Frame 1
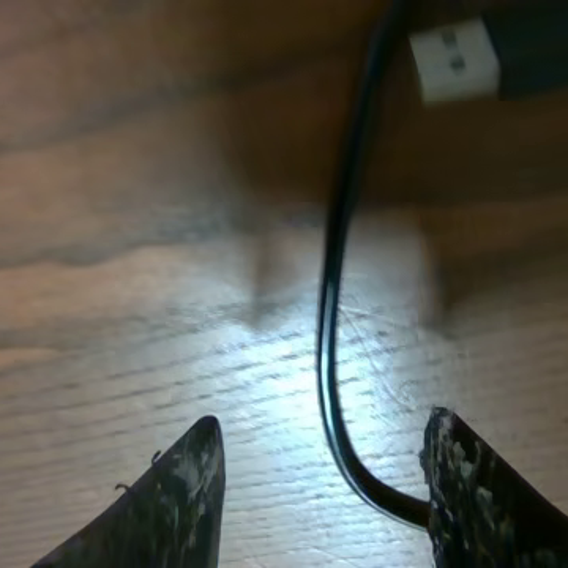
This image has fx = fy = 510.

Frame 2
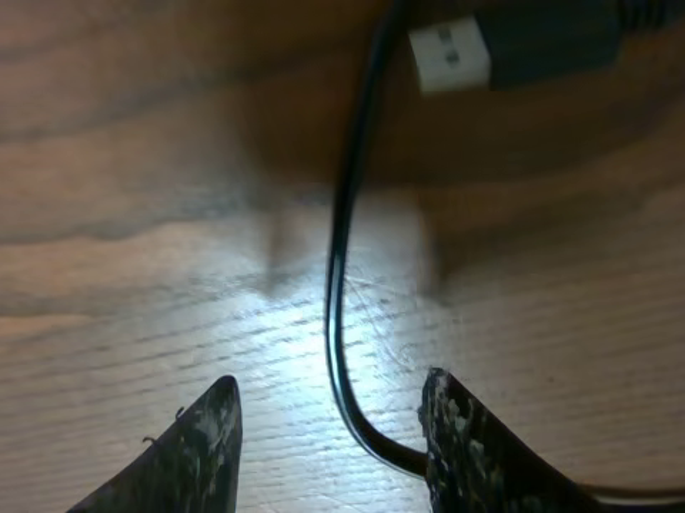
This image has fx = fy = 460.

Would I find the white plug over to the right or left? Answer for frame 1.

right

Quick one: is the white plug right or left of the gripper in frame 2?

right

